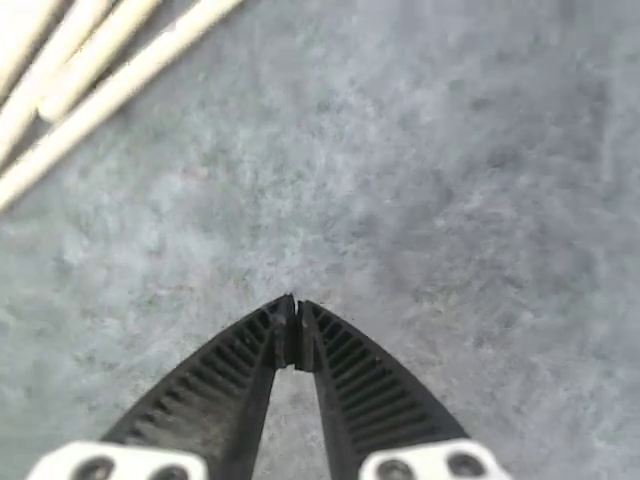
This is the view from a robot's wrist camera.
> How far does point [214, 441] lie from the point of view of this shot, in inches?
3.1 inches
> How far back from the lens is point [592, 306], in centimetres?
16.7 centimetres
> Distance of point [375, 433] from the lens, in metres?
0.083 metres
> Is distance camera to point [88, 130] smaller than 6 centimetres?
no
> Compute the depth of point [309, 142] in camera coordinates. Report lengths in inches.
5.7 inches
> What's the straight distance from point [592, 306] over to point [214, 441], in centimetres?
14.6 centimetres
